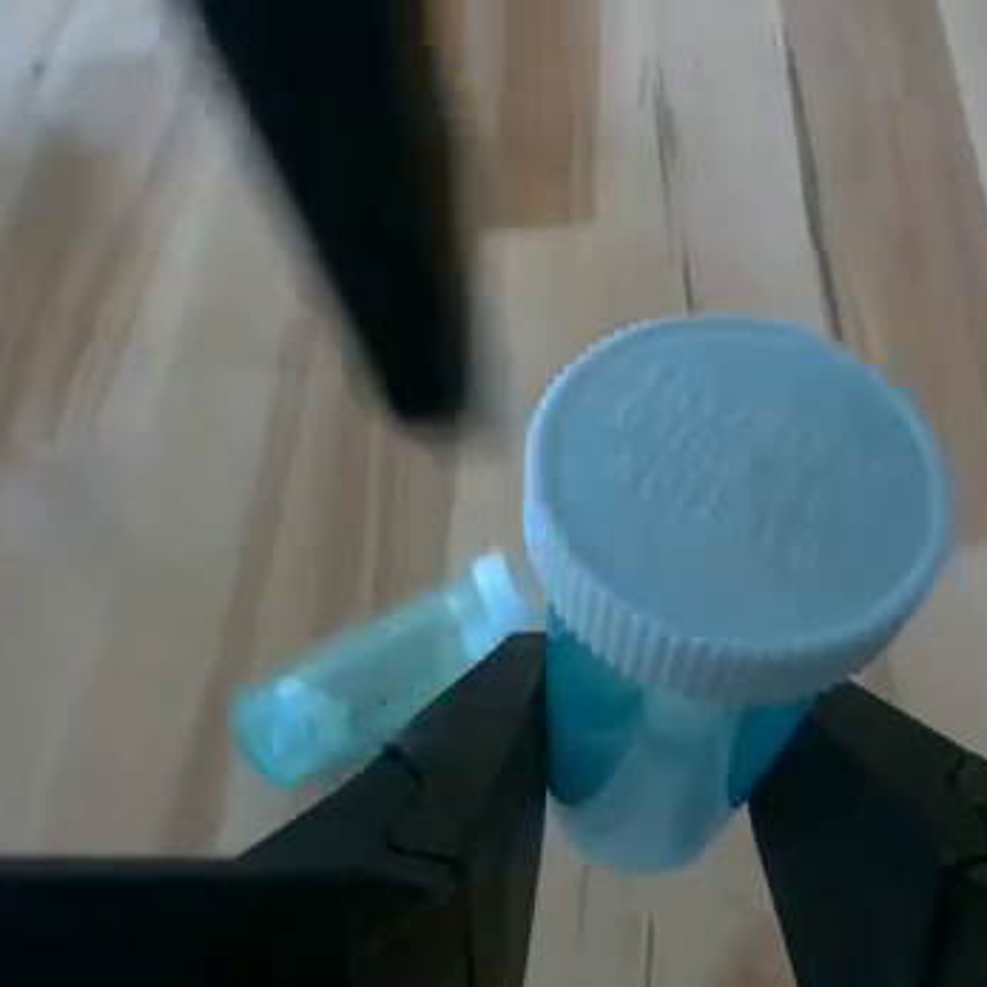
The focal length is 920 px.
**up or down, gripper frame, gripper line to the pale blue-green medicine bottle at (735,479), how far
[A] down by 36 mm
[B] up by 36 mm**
B

